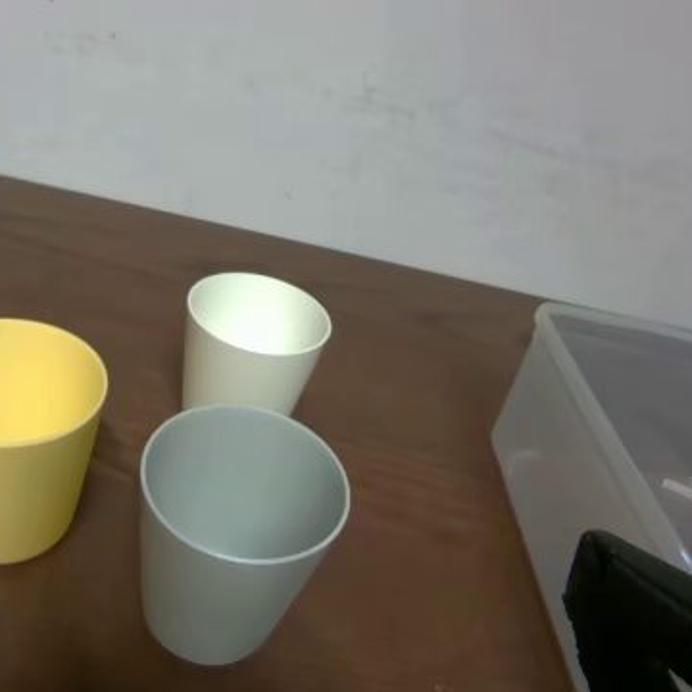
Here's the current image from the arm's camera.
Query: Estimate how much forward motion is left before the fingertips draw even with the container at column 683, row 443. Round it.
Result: 27 cm.
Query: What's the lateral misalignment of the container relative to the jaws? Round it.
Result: Right 28 cm.
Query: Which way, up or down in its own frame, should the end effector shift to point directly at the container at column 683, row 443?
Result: Down.
